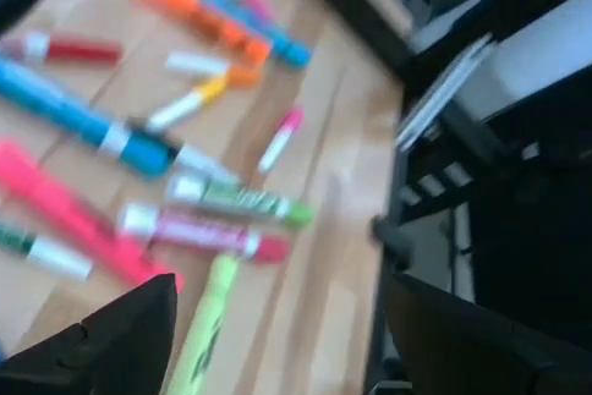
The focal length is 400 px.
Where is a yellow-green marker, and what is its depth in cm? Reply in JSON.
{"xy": [201, 345], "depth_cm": 22.0}
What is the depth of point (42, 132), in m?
0.221
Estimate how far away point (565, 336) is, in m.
1.699
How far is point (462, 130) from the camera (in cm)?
56.1
